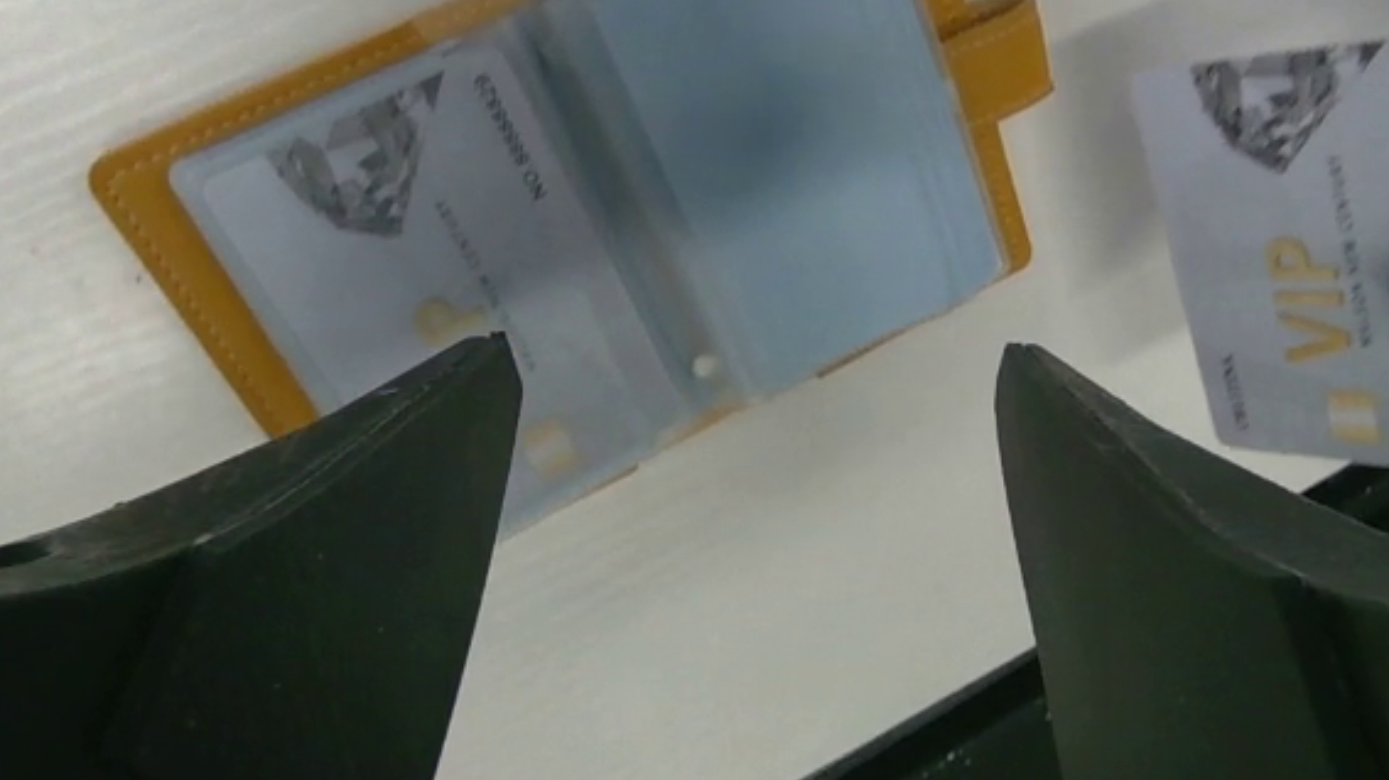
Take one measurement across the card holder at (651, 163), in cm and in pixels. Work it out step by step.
True size: about 17.0 cm
Opposite edges: (230, 378), (1034, 7)
Size in pixels = sqrt((1034 - 230)^2 + (378 - 7)^2) = 885 px
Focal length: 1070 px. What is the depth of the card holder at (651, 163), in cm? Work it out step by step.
Depth = focal length * true size / size in pixels = 1070 * 17.0 / 885 = 20.6 cm
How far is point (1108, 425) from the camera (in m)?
0.106
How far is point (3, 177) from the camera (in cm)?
17.3
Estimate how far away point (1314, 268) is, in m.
0.187
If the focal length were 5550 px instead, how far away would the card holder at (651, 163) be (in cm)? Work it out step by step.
Depth = focal length * true size / size in pixels = 5550 * 17.0 / 885 = 106.6 cm
